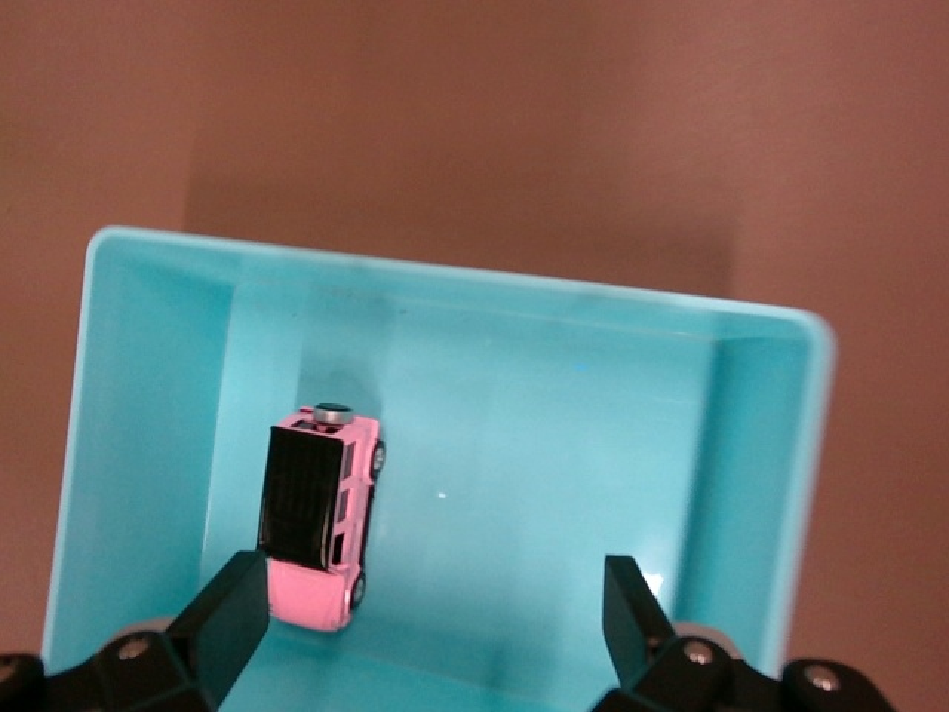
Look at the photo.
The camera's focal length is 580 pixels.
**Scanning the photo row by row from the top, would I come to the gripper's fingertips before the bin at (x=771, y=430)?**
no

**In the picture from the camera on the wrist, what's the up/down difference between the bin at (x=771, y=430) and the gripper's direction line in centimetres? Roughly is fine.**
up: 2 centimetres

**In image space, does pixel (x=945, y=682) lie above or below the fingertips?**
below

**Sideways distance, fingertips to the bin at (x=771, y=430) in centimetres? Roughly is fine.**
right: 13 centimetres

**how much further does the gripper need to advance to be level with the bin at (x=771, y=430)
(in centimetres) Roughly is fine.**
8 centimetres

